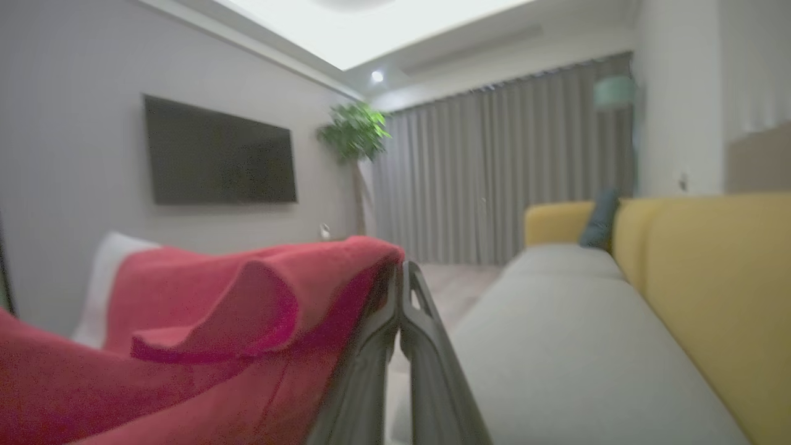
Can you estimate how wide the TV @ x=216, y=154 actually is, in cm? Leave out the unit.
76.0

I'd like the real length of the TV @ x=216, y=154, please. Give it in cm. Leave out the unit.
120.9

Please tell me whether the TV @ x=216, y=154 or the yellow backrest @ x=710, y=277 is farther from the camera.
TV

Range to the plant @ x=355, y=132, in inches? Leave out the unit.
137.1

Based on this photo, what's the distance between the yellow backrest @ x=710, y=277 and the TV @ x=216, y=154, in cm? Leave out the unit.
288.3

